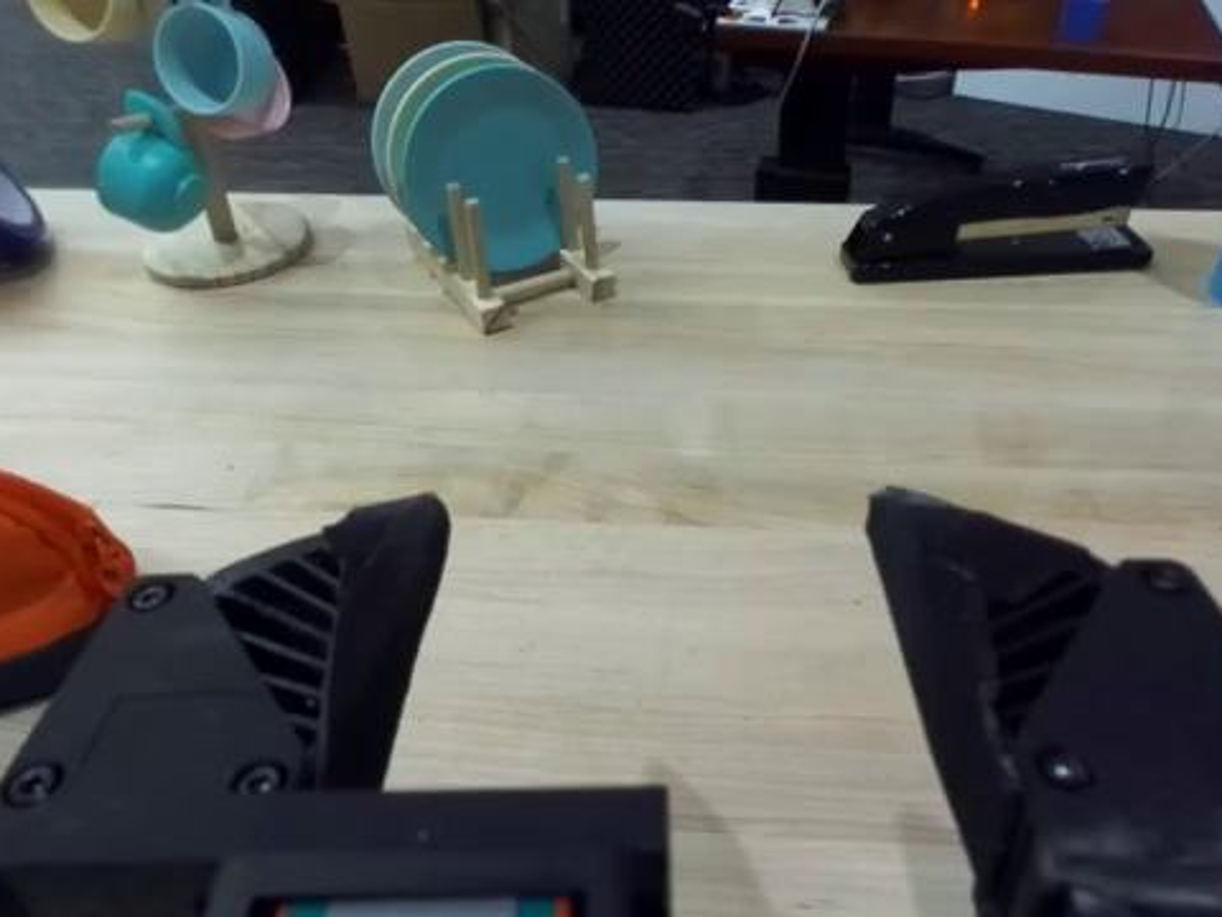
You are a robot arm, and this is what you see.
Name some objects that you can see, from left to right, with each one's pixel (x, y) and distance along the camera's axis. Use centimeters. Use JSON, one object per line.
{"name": "teal mug", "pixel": [151, 179], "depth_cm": 50.7}
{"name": "light blue mug", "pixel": [210, 57], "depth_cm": 49.5}
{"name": "wooden mug tree", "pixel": [227, 245], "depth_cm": 57.7}
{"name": "blue plate", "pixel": [421, 62], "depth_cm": 51.5}
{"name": "blue plate", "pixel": [439, 75], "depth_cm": 49.3}
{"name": "blue plate", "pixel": [500, 133], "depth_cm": 50.8}
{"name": "black stapler", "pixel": [1067, 217], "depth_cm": 56.4}

